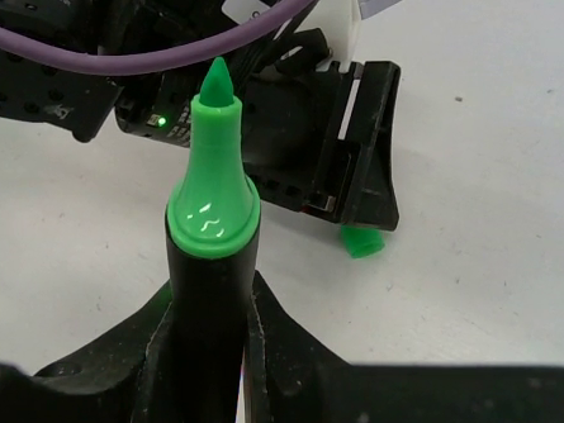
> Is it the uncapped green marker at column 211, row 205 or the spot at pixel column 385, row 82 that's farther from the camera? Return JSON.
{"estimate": "spot at pixel column 385, row 82"}
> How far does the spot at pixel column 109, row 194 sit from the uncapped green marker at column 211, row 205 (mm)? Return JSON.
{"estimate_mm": 400}
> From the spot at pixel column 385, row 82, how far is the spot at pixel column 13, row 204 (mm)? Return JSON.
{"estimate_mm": 373}
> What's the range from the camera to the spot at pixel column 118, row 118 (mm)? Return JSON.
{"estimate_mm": 247}
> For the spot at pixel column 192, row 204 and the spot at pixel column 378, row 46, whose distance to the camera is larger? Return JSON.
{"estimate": "spot at pixel column 378, row 46"}
